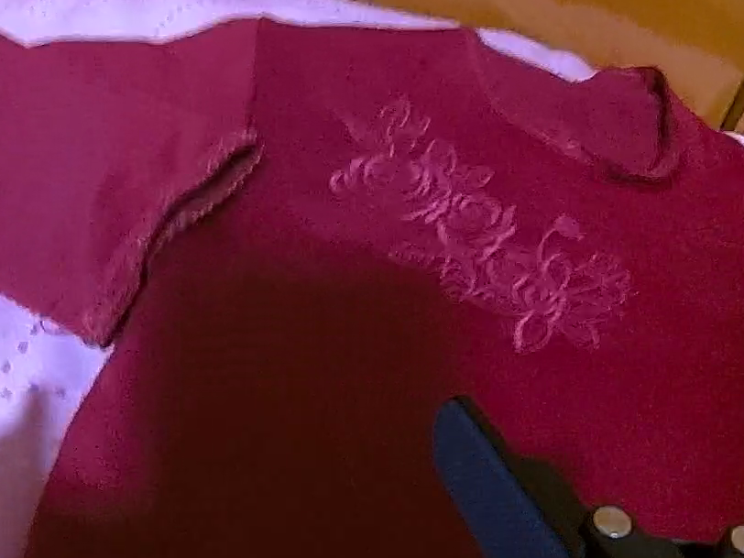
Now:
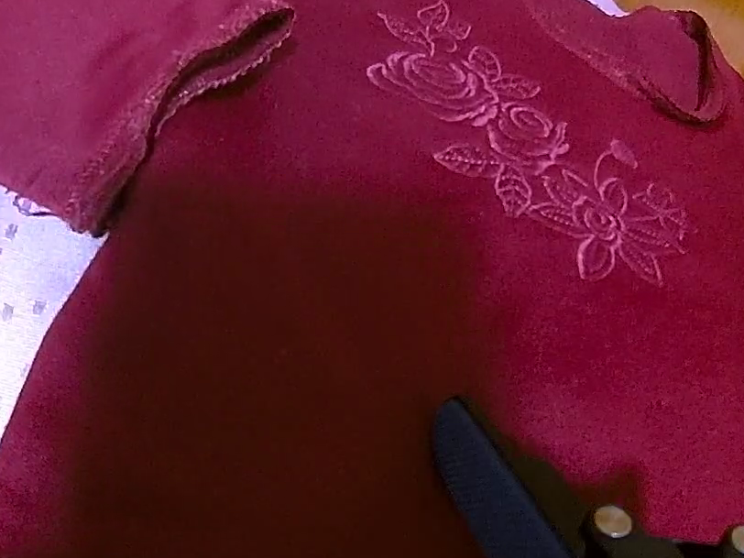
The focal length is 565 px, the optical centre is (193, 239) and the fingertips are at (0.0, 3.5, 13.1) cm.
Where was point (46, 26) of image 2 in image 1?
[54, 167]
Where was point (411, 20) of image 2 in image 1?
[374, 121]
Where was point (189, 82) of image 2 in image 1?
[173, 218]
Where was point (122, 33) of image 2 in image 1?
[117, 173]
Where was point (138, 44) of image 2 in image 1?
[131, 184]
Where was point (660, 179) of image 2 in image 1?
[606, 246]
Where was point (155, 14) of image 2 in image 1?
[144, 154]
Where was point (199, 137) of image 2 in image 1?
[184, 259]
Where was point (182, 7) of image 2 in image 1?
[166, 148]
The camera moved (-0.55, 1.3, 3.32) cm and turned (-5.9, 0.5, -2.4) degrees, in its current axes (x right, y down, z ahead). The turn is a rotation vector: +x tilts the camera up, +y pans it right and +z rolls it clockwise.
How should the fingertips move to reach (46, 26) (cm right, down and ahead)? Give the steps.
In image 1: (54, 167)
Lens distortion: too large to triangulate
Depth: about 13.7 cm
Right of the camera: about -3.9 cm
Down from the camera: about -5.6 cm
From the fingertips = (right, down, depth) - fingertips = (-3.9, -5.6, 13.7) - (0.0, 3.5, 13.1) = (-3.9, -9.1, 0.6) cm
Is that point where the fingertips would close? no
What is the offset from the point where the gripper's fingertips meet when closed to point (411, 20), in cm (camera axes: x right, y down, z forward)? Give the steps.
In image 1: (374, 121)
Lens distortion: too large to triangulate
Depth: about 19.6 cm
Right of the camera: about 8.5 cm
Down from the camera: about -8.5 cm
From the fingertips = (right, down, depth) - fingertips = (8.5, -8.5, 19.6) - (0.0, 3.5, 13.1) = (8.5, -12.0, 6.5) cm
Is that point where the fingertips would close? no
